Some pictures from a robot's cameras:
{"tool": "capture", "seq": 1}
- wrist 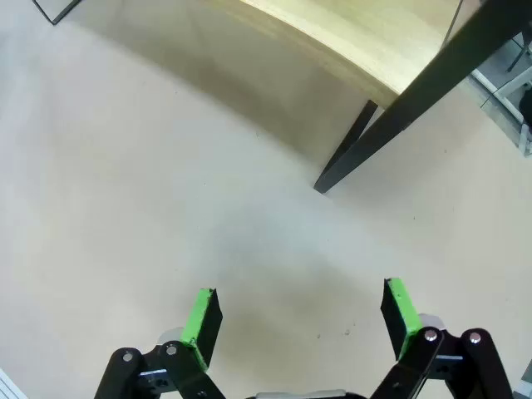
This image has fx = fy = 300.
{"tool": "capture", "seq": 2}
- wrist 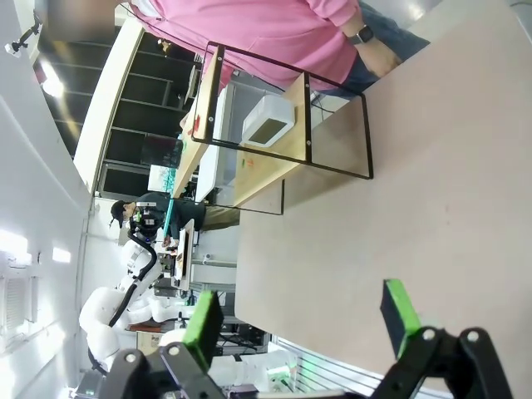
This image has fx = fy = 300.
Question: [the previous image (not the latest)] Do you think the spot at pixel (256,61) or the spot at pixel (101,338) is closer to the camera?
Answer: The spot at pixel (101,338) is nearer.

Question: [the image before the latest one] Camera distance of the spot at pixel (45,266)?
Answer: 25.3 cm.

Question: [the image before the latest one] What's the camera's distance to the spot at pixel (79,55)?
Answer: Roughly 30.1 cm from the viewpoint.

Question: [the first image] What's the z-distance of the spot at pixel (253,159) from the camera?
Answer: It's 28.4 cm away.

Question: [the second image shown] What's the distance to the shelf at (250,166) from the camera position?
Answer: 79.4 cm or so.

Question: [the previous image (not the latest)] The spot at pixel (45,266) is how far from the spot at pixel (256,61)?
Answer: Straight line: 31.9 cm.

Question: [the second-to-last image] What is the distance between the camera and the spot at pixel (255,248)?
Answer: The spot at pixel (255,248) sits about 26.8 cm away.

